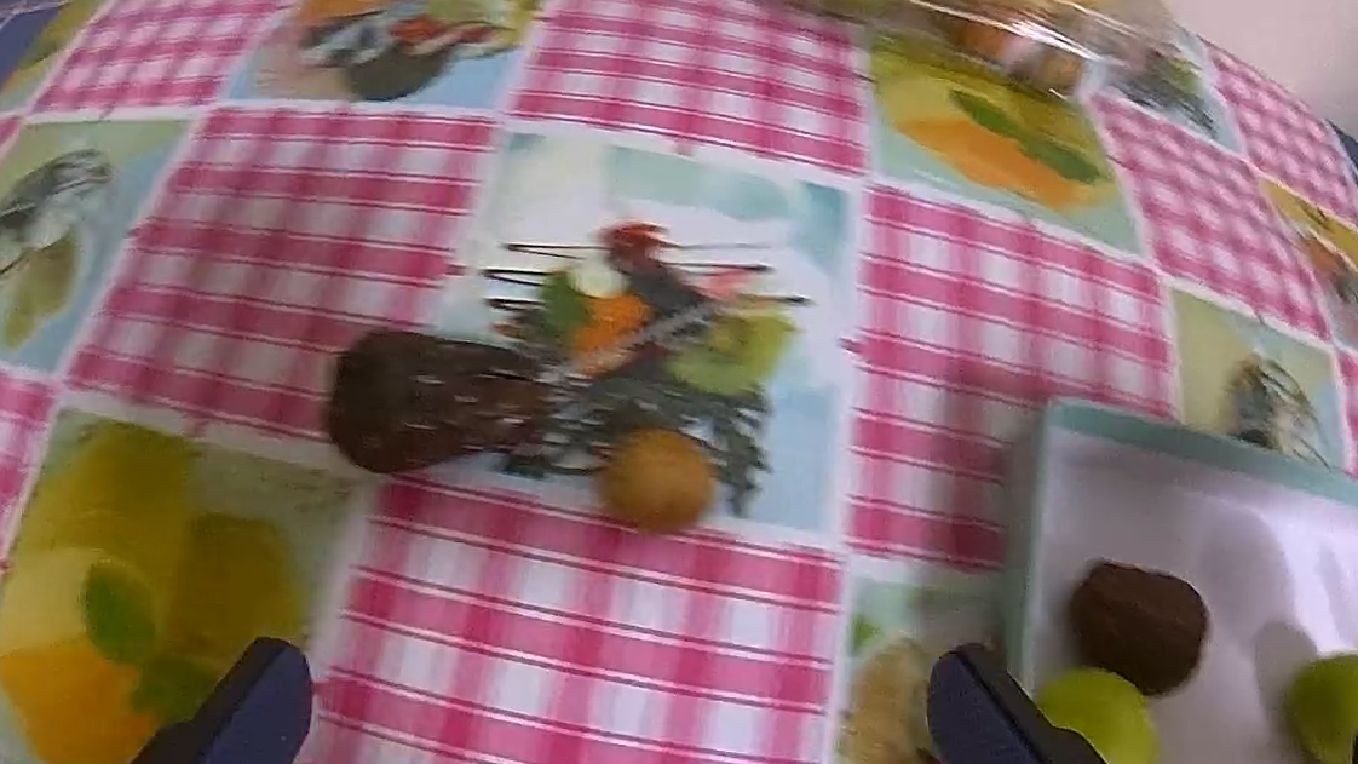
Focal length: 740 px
Starting above the dark brown scaly fruit seen at (425, 409), does the gripper need to move left in the image to reach the small round tan fruit seen at (659, 481)?

No

If a robot correctly reported which side of the dark brown scaly fruit seen at (425, 409) the small round tan fruit seen at (659, 481) is on, what did it report, left or right?

Right

